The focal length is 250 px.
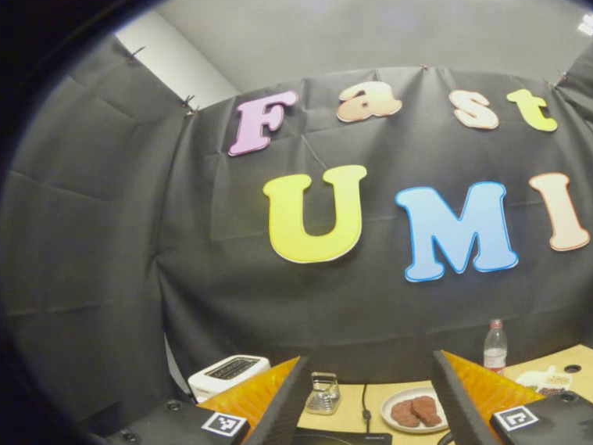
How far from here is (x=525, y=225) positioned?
1.731ft

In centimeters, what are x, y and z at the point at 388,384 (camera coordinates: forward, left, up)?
(56.4, -24.5, -55.4)

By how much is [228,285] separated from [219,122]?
2.920ft

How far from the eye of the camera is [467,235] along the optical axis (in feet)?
1.970

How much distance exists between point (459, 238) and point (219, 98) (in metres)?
2.676

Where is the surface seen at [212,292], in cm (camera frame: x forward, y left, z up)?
(82.7, 31.1, -26.8)

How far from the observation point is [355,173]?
0.781m

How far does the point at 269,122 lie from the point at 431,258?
89.4 cm

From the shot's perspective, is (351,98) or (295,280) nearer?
(295,280)

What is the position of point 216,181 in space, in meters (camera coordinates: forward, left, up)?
(0.979, 0.333, 0.194)

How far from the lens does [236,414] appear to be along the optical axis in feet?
0.235

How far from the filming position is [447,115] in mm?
756

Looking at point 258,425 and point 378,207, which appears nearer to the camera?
point 258,425

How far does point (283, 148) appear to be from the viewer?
929mm

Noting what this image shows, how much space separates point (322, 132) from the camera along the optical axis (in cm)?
90.2

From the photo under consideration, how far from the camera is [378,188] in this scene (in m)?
0.747

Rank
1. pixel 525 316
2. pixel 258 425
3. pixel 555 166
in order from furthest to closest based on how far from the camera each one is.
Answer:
pixel 555 166
pixel 525 316
pixel 258 425

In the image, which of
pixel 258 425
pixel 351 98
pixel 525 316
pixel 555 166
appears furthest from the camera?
pixel 351 98

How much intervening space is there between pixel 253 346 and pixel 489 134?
1.216m

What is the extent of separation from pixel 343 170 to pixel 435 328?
2.077ft

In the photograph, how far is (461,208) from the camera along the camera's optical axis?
2.070 feet

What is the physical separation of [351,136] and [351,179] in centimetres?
21.6
